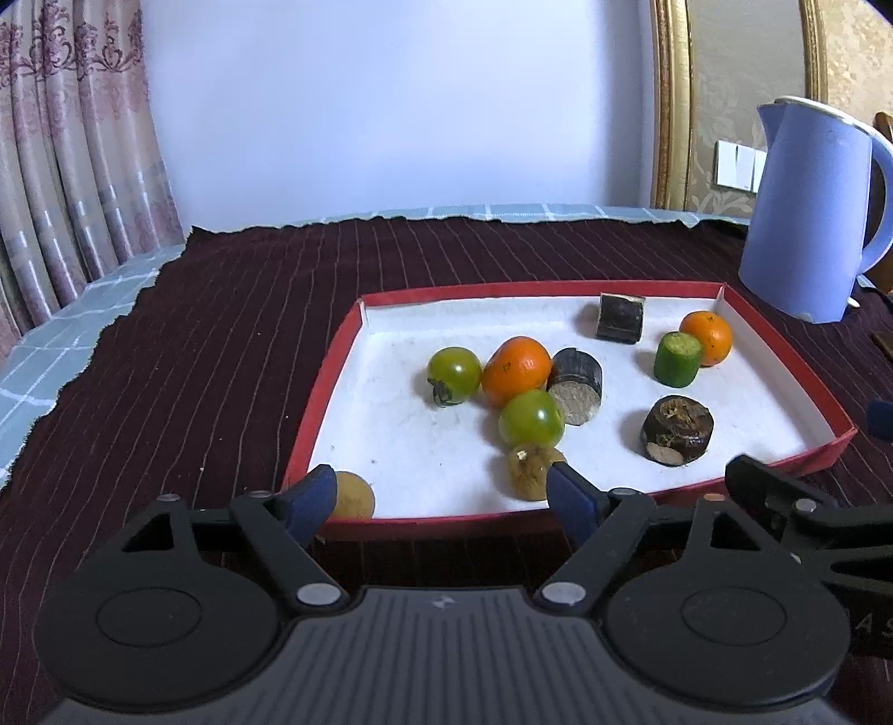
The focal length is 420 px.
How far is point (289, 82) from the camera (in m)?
0.731
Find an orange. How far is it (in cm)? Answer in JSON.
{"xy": [519, 368], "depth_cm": 22.8}
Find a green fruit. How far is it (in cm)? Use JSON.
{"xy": [531, 416], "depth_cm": 20.7}
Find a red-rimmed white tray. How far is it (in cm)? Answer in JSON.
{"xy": [432, 464], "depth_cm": 22.3}
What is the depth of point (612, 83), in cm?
64.5
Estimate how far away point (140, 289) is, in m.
0.470
